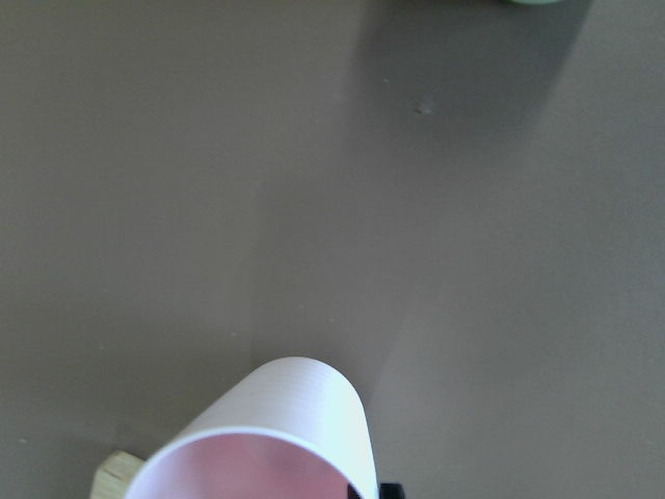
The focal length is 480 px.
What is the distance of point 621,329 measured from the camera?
19.1 cm

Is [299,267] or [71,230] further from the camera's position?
[71,230]

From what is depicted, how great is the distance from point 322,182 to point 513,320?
0.324ft

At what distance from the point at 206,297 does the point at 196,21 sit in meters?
0.123

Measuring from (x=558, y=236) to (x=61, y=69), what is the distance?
23.2cm

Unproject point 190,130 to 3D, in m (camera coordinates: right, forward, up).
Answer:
(-0.064, 0.215, 0.052)

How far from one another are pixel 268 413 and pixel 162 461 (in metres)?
0.040

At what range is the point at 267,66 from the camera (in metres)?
0.204

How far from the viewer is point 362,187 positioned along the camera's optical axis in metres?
0.203

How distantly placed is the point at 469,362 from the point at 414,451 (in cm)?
4.9

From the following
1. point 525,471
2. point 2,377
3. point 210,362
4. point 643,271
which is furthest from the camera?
point 2,377

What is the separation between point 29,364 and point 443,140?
9.34 inches

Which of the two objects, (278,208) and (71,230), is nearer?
(278,208)

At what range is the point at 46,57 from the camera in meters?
0.224

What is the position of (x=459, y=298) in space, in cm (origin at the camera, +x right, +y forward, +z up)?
(5.3, 20.2, -2.1)

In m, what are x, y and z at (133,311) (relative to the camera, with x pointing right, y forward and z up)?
(-0.098, 0.235, -0.031)

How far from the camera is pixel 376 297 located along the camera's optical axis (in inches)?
8.25

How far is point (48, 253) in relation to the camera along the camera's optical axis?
24.0 centimetres

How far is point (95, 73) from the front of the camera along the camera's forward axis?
220 mm

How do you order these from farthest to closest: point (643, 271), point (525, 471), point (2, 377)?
point (2, 377) > point (525, 471) > point (643, 271)

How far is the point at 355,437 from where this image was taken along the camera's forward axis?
17.0 centimetres

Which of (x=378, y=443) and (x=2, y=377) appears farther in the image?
(x=2, y=377)

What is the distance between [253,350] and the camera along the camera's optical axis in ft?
0.739
